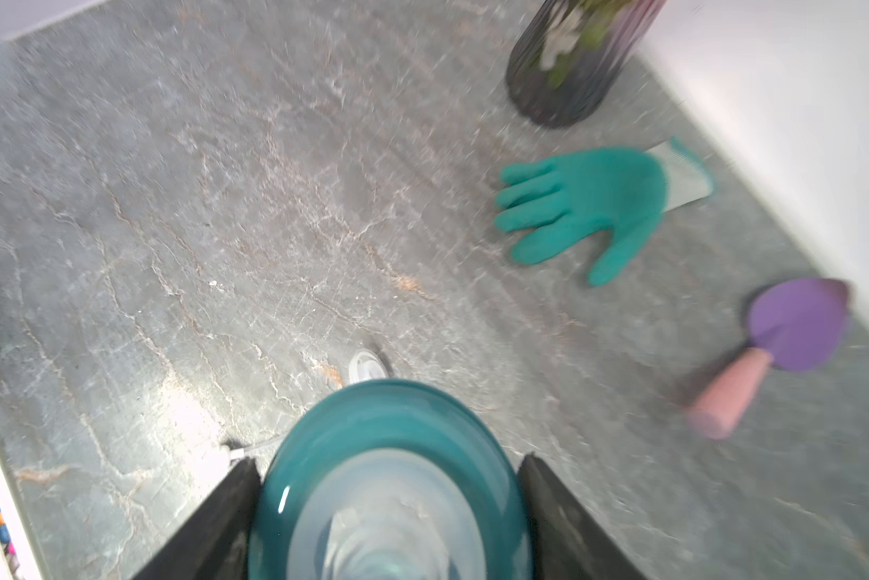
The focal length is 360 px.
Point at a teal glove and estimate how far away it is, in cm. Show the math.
Position in the image: (578, 193)
Edges: (498, 195), (657, 225)
Span in the image = sqrt((657 - 498)**2 + (225 - 195)**2) = 162 px
Actual span ~ 15.1 cm
Depth = focal length * actual span / span in the image = 360 * 15.1 / 162 = 33.6 cm
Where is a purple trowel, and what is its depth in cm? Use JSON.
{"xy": [798, 313], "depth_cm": 33.4}
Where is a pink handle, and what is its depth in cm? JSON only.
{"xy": [713, 416], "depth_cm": 28.0}
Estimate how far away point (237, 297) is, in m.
0.318
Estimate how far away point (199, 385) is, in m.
0.299
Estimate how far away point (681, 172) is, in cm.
36.4
